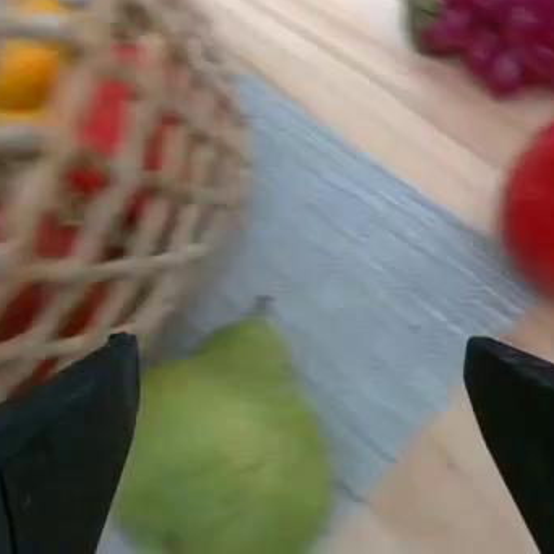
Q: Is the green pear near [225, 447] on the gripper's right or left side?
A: Left
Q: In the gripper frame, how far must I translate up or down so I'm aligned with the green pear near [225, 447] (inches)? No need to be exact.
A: Down by 2 in
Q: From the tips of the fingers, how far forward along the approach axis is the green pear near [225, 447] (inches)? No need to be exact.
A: 1 in
